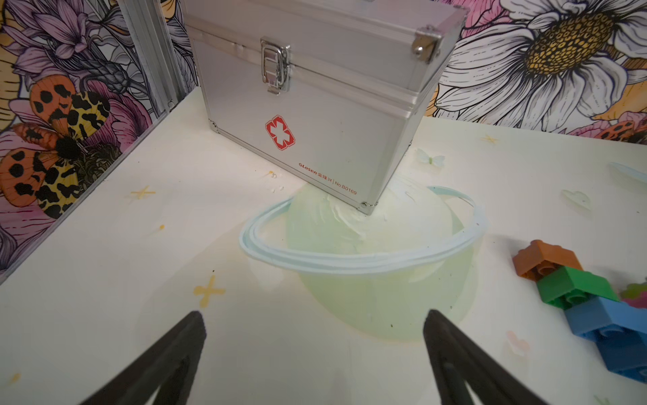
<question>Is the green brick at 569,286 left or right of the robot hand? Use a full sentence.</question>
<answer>To bring the tool in line with the green brick at 569,286, nudge it right.</answer>
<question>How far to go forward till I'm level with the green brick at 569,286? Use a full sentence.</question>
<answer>Counting only the direction the gripper points, the green brick at 569,286 is ahead of the jaw tips by 7.4 cm.</answer>
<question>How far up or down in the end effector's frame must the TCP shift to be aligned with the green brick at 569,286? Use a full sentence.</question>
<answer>In the gripper's frame, the vertical correction needed to align with the green brick at 569,286 is 6.0 cm down.</answer>
